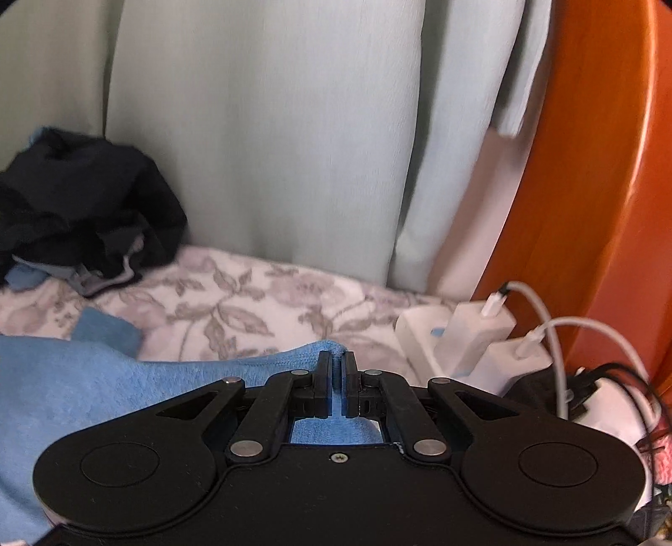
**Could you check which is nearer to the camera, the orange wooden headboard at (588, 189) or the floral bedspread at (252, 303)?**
The orange wooden headboard, by the look of it.

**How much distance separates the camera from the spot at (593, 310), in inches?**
It's 5.9 inches away.

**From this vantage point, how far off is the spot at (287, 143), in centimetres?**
The spot at (287, 143) sits about 26.0 centimetres away.

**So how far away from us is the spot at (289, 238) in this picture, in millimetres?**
327 millimetres, roughly.

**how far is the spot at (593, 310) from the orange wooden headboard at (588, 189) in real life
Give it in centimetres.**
Estimated: 8.0 centimetres.

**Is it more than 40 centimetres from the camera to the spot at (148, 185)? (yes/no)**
no

